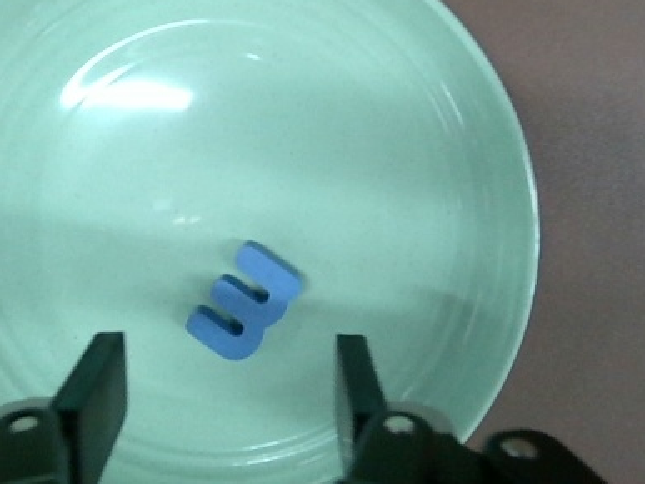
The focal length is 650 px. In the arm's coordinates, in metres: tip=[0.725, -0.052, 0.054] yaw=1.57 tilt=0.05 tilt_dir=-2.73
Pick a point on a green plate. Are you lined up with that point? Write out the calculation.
Green plate: pixel (187, 80)
Going straight down, the gripper lands at: (239, 330)
Gap right in the image ≈ -0.016 m
Gap up in the image ≈ 0.081 m
Image right, in the arm's axes = (cos(yaw), sin(yaw)) = (cos(1.57), sin(1.57)) = (0.001, 1.000)
Image up, in the arm's axes = (-sin(yaw), cos(yaw)) = (-1.000, 0.001)
Move = gap right × image right + gap up × image up = -0.016 × (0.001, 1.000) + 0.081 × (-1.000, 0.001) = (-0.081, -0.016) m
New position = tip + move = (0.725, -0.052) + (-0.081, -0.016) = (0.644, -0.068) m
Length of the move = √((-0.081)² + (-0.016)²) = 0.083 m
Lined up (within 0.02 m)? 0.083 ≥ 0.02, so no
